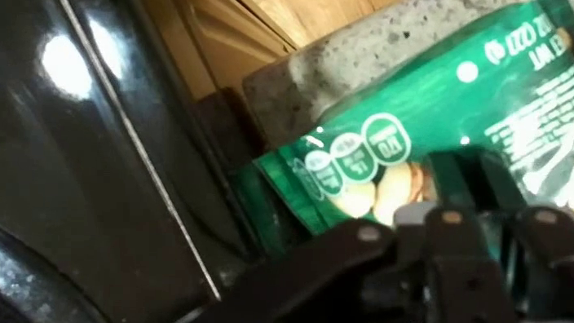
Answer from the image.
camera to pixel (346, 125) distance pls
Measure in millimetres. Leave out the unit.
169

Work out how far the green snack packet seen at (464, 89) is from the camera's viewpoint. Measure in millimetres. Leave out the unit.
159

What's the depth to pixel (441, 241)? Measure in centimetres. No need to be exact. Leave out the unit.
11

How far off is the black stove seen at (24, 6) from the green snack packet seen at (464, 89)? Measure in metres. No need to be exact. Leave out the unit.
0.13

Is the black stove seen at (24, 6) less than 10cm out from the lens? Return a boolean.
False

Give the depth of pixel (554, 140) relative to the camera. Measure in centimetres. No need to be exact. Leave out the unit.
16

